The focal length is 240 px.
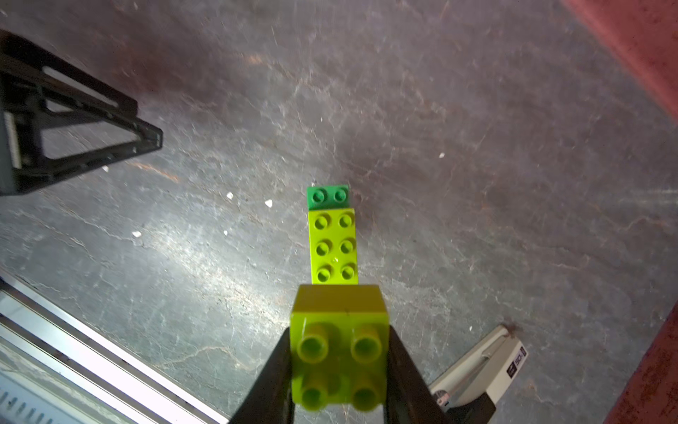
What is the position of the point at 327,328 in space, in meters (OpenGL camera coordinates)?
(-0.003, -0.040, -0.084)

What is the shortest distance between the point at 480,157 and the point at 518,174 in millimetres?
64

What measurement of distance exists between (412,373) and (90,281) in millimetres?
378

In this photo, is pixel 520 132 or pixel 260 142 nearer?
pixel 260 142

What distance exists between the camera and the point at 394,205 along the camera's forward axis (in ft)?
1.065

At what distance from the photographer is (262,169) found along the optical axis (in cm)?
30.2

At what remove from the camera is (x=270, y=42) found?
0.300 meters

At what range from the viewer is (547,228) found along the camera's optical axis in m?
0.353

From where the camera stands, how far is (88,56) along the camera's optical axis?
0.903 ft

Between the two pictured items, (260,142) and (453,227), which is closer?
(260,142)

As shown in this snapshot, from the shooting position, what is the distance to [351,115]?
0.314 metres

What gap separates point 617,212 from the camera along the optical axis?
367 millimetres

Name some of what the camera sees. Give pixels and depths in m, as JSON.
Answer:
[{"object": "square lime lego brick", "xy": [339, 348], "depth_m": 0.084}]

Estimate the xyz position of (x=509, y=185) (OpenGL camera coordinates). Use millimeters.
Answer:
(251, 29, -344)

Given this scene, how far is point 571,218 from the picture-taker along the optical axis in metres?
0.358

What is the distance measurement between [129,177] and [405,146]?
0.347 metres

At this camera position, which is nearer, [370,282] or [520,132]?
[370,282]

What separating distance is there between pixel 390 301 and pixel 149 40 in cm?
42.7
